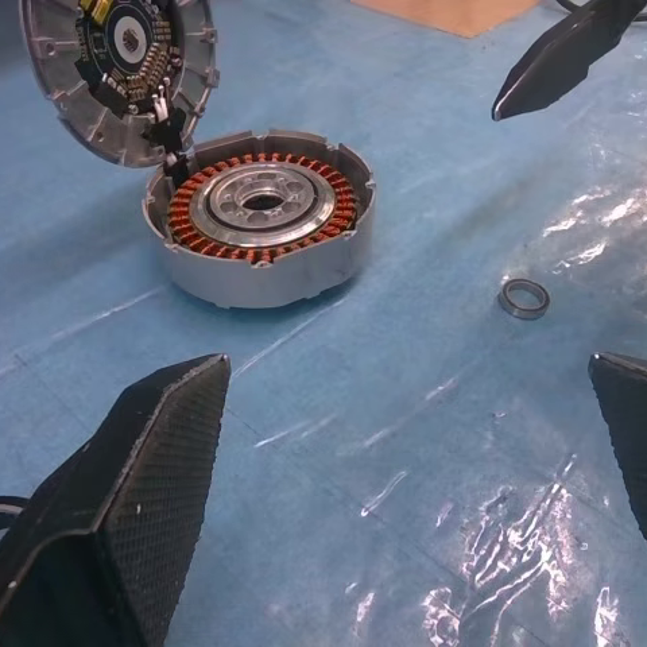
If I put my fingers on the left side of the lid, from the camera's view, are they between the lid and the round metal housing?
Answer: no
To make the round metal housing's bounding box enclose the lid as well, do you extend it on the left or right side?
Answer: left
